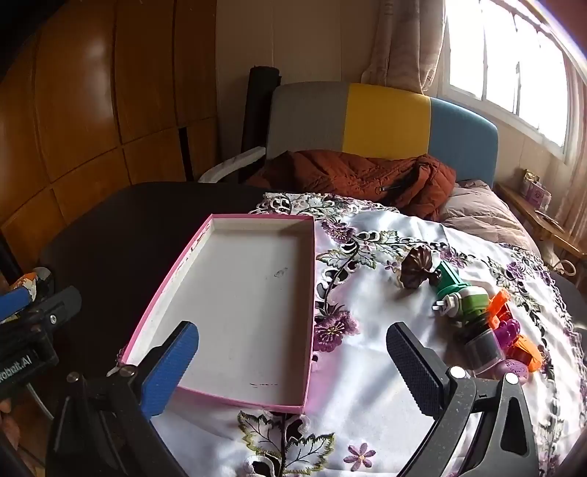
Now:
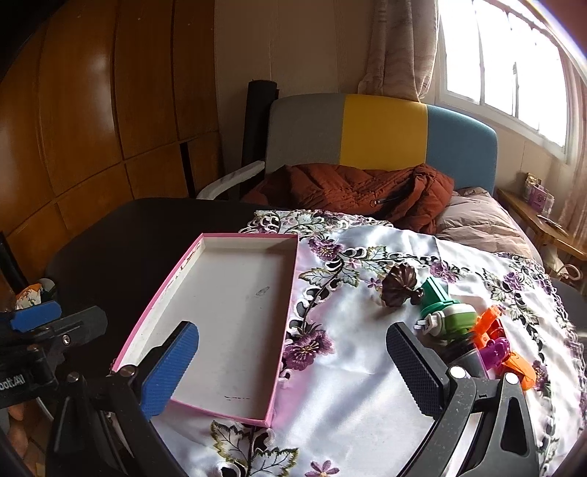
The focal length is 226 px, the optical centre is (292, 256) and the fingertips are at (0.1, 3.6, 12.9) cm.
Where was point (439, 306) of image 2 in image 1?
[454, 288]
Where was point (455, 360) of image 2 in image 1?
[474, 339]
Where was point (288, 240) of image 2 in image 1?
[302, 221]
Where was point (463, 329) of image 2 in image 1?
[477, 310]
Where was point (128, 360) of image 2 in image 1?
[138, 349]
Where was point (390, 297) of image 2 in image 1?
[408, 279]
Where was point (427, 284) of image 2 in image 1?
[441, 267]
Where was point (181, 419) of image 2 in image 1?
[204, 412]
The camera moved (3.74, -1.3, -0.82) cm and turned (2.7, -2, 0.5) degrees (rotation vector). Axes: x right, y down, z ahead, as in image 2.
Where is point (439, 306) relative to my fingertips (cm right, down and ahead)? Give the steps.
Same point in image 1: (454, 288)
Lens distortion: too large to triangulate
Estimated depth ≈ 24.7 cm
Right of the camera ≈ 19.4 cm
Down from the camera ≈ 6.6 cm
From the fingertips = (right, down, depth) - fingertips = (19.4, 6.6, 24.7) - (0.1, 3.6, 12.9) = (19.3, 3.0, 11.8) cm
Is that point where the fingertips would close? no
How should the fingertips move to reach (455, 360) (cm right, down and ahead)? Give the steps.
Same point in image 1: (474, 339)
Lens distortion: too large to triangulate
Estimated depth ≈ 17.9 cm
Right of the camera ≈ 17.9 cm
Down from the camera ≈ 11.4 cm
From the fingertips = (right, down, depth) - fingertips = (17.9, 11.4, 17.9) - (0.1, 3.6, 12.9) = (17.8, 7.8, 5.0) cm
Is that point where the fingertips would close? no
